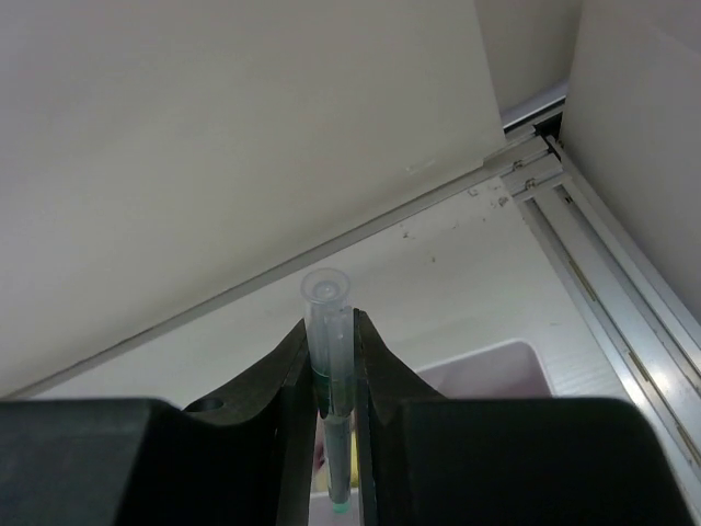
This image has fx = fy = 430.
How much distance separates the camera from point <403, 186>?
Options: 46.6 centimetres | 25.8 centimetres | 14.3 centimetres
46.6 centimetres
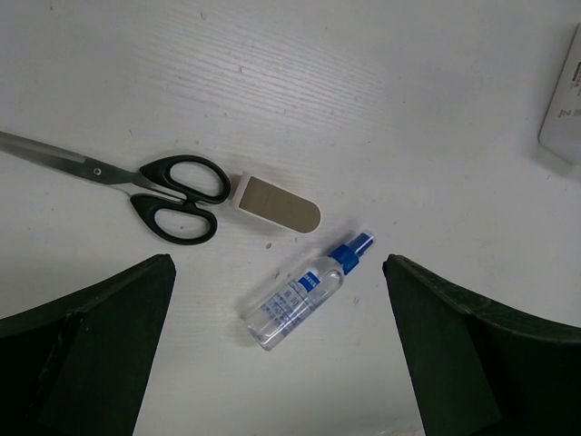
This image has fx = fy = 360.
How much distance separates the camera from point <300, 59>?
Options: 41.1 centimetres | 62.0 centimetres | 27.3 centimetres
27.3 centimetres
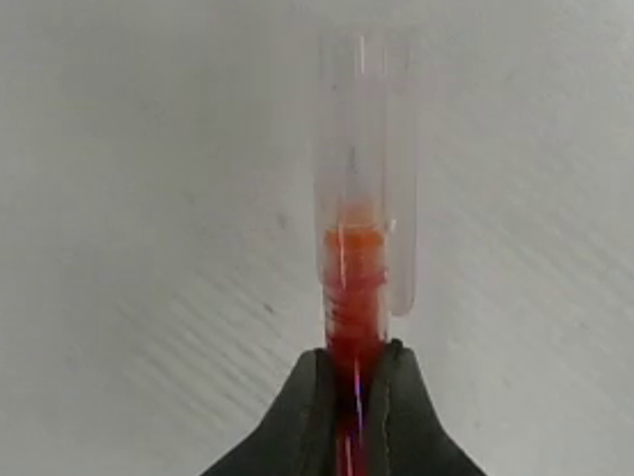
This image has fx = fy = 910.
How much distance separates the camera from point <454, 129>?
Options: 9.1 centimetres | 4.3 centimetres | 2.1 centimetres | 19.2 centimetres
19.2 centimetres
